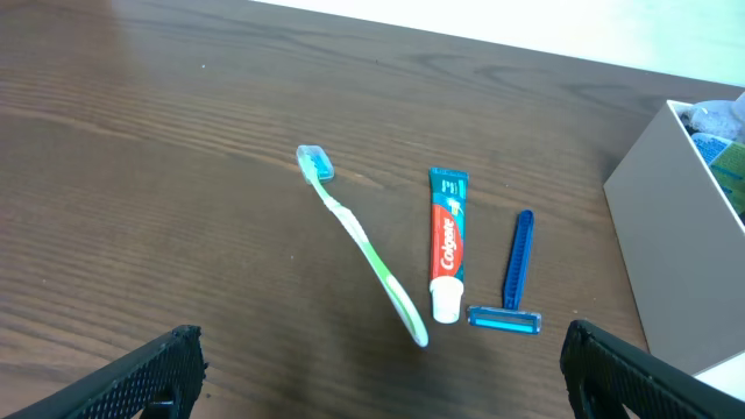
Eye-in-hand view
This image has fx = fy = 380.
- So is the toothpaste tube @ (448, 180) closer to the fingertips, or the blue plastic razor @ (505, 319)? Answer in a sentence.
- It's the blue plastic razor.
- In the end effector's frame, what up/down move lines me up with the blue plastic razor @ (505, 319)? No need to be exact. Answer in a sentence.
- Move the gripper 97 millimetres down.
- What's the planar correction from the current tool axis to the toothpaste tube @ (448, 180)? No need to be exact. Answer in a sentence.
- It's 62 millimetres right and 45 millimetres down in the gripper's frame.
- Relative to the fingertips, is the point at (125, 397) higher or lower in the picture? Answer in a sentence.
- The point at (125, 397) is lower in the picture.
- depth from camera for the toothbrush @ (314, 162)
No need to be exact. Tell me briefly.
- 318 millimetres or so.
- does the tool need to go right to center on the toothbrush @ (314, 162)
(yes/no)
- no
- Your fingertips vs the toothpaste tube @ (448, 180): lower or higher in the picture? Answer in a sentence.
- The fingertips are lower in the picture.
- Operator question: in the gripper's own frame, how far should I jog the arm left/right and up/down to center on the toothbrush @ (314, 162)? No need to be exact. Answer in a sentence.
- To center the toothbrush @ (314, 162) on the tool axis, the gripper moves 50 millimetres left and 32 millimetres down.
